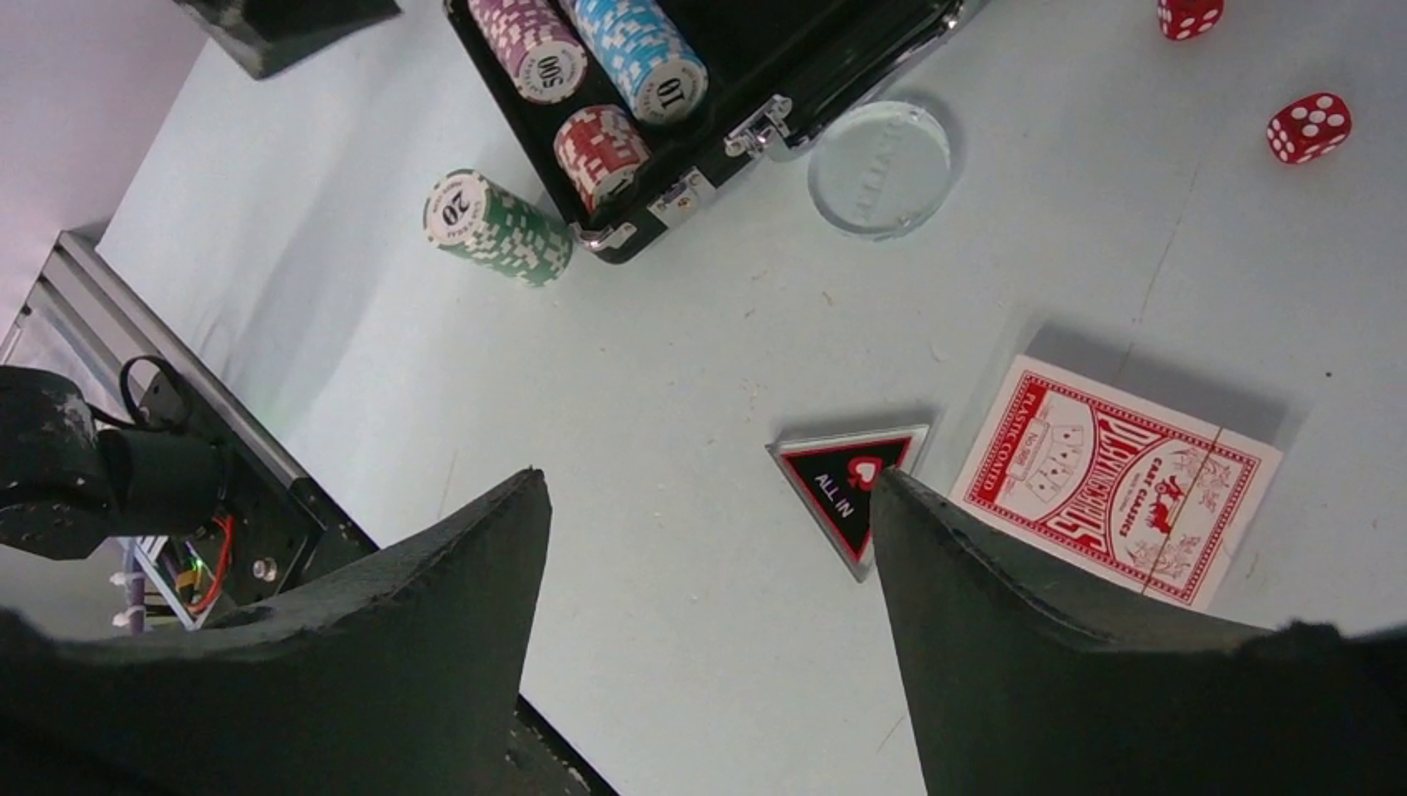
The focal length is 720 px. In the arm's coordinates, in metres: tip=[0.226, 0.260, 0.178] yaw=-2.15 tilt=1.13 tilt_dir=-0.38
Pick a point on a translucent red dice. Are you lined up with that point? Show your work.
Translucent red dice: pixel (1306, 131)
Spot straight below the gripper: (873, 514)
Gap right in the picture ~ 0.163 m
Gap up in the picture ~ 0.128 m
Picture right, in the arm's axes = (cos(yaw), sin(yaw)) = (cos(-2.15), sin(-2.15)) = (-0.547, -0.837)
Picture up, in the arm's axes = (-sin(yaw), cos(yaw)) = (0.837, -0.547)
Move = gap right * picture right + gap up * picture up = 0.163 * (-0.547, -0.837) + 0.128 * (0.837, -0.547) = (0.018, -0.206) m
New position = tip + move = (0.226, 0.260) + (0.018, -0.206) = (0.244, 0.054) m
Length of the move = sqrt(0.018**2 + (-0.206)**2) = 0.207 m
Lined up (within 0.02 m)? 0.207 >= 0.02, so no
